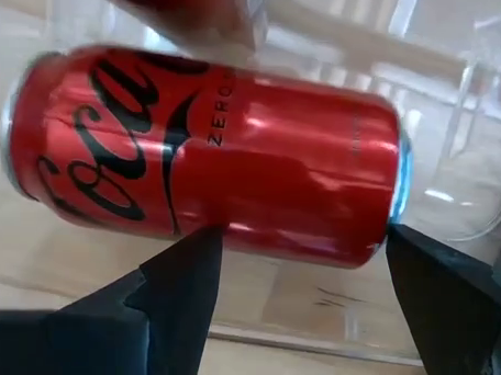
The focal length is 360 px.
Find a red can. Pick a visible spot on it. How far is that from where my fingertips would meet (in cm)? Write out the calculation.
Where the fingertips would meet: at (304, 240), depth ≈ 10.9 cm
Red can: at (163, 145), depth ≈ 9.8 cm
Forward = object depth - fingertip depth = 9.8 - 10.9 = -1.1 cm
Right of the fingertips ≈ -4.0 cm
Down from the fingertips ≈ -2.8 cm
Distance = √(forward² + right² + down²) = √((-1.1)² + (-4.0)² + (-2.8)²) = 5.0 cm
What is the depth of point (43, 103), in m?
0.098
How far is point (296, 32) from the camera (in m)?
0.159
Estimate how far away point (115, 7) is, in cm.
15.5
